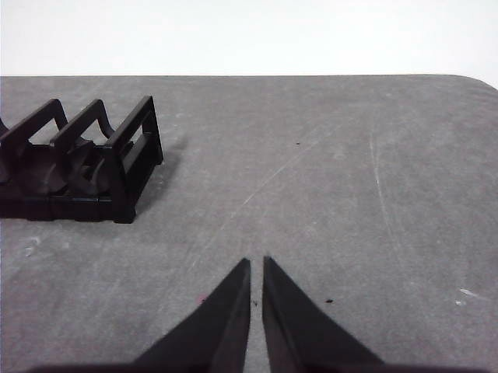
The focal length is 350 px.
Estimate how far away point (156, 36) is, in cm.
65.5
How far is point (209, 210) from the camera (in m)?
0.34
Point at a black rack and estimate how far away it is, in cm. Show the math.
Location: (68, 178)
Edges: (81, 112), (81, 220)
Span in pixels = 220 - 112 = 108 px
Actual span: about 10.2 cm
Depth = focal length * actual span / span in pixels = 350 * 10.2 / 108 = 33.1 cm
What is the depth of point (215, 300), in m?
0.09
